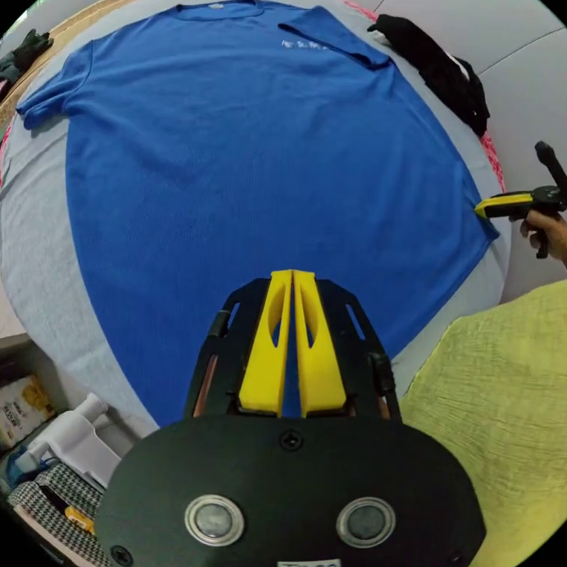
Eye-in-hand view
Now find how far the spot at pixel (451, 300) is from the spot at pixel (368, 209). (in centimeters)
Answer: About 19.6 centimeters.
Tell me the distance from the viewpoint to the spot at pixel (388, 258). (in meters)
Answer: Close to 0.228 meters.
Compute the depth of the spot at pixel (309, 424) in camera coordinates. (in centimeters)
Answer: 5.0 centimeters or so.
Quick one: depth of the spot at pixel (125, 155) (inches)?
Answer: Somewhere near 6.5 inches.
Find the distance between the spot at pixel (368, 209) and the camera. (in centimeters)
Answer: I'd estimate 22.6 centimeters.
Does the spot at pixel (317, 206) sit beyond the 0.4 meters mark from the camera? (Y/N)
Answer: N
